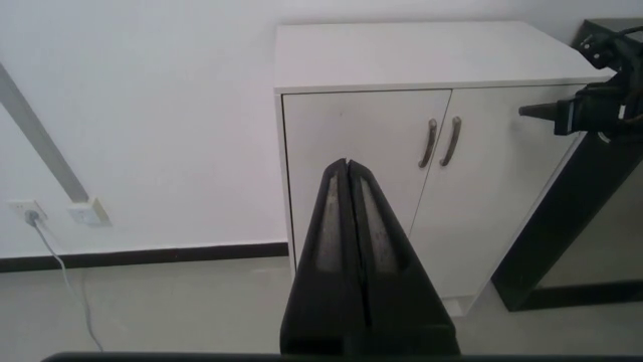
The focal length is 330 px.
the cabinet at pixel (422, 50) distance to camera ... 0.530 metres.
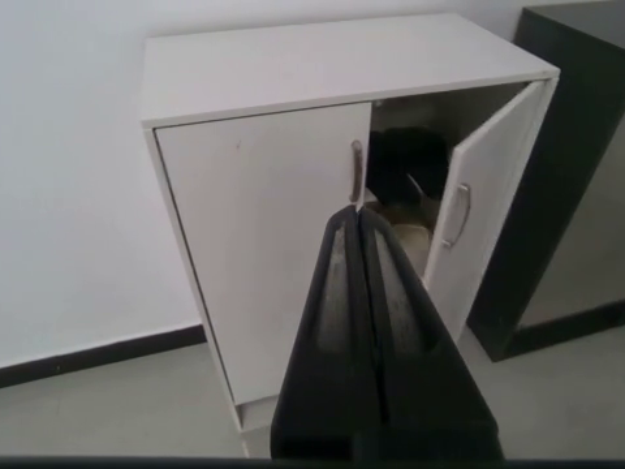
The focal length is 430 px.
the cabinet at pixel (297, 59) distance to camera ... 0.542 metres.
